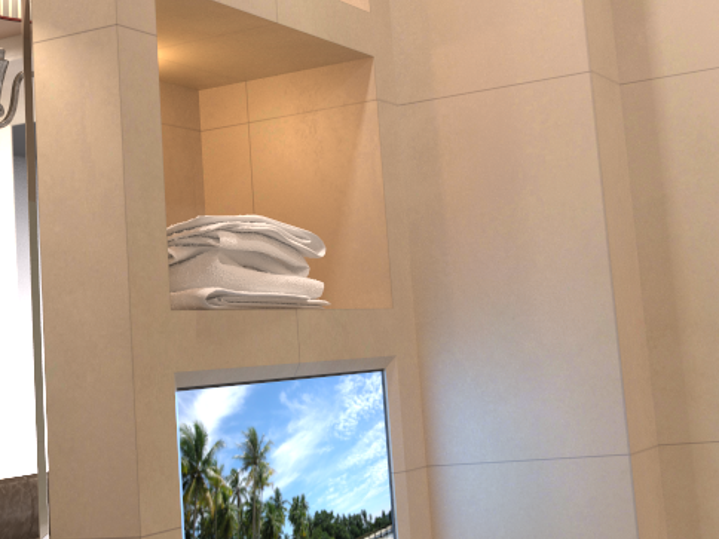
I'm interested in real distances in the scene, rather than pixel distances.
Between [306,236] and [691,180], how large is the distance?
26.8 inches

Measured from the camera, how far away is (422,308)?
2.34 m

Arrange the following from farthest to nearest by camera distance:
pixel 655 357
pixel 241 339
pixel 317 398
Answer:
1. pixel 655 357
2. pixel 317 398
3. pixel 241 339

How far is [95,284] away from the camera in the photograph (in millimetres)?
1715

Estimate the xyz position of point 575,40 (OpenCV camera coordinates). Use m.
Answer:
(0.37, -0.39, 2.20)

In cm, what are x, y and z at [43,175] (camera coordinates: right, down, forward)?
(-41, -12, 176)

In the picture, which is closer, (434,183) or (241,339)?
(241,339)

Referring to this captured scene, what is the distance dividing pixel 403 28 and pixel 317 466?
810 mm

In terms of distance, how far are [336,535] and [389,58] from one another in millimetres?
839

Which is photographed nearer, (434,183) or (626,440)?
(626,440)

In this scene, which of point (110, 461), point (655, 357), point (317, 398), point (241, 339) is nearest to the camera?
point (110, 461)

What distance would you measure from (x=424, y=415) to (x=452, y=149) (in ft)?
1.53

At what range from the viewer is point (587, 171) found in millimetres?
2190

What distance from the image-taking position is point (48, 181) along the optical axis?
1760 millimetres

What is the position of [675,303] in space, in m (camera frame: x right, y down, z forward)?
(0.55, 0.06, 2.26)

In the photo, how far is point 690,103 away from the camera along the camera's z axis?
2.25 metres

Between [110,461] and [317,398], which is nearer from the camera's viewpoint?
[110,461]

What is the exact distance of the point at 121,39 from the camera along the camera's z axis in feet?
5.64

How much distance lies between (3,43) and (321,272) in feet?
2.46

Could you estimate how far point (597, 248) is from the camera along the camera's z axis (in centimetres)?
218

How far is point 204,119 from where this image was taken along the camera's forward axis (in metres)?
2.49

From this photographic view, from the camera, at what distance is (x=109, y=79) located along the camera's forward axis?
172cm

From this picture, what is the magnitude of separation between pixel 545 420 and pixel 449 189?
44 centimetres
